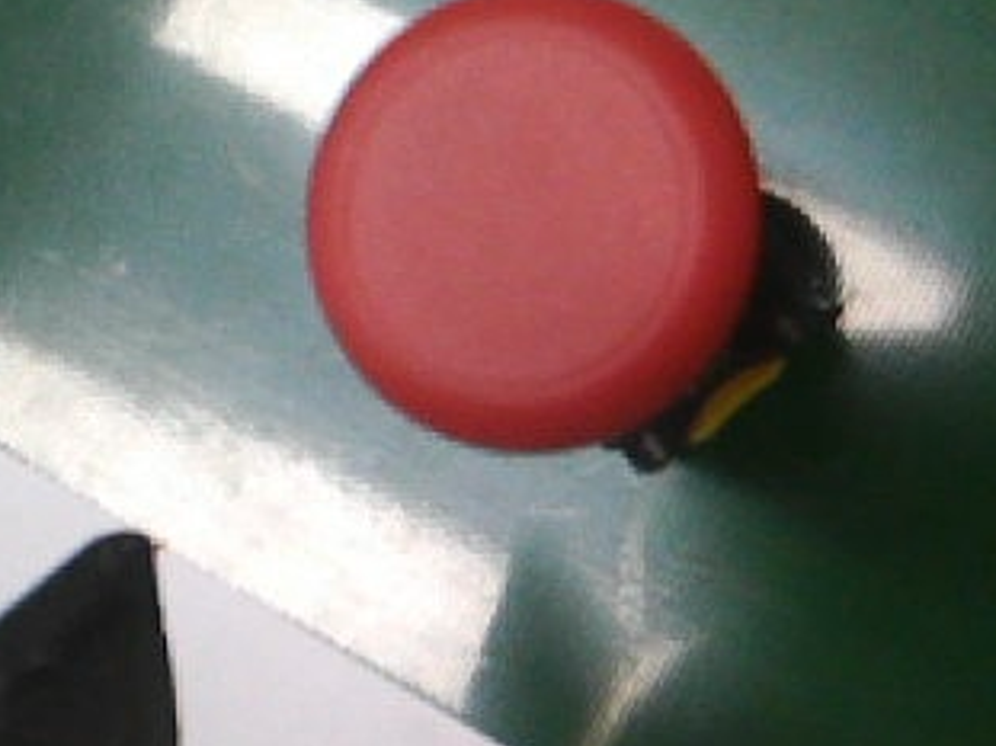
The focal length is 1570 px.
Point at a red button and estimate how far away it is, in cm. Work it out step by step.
Pixel: (533, 180)
Endpoints: (309, 217), (757, 217)
Size in pixels = 757 - 309 = 448 px
True size ~ 3.3 cm
Distance from the camera = focal length * true size / size in pixels = 1570 * 3.3 / 448 = 11.6 cm
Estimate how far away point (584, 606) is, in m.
0.193
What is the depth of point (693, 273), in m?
0.108
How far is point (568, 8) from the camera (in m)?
0.113
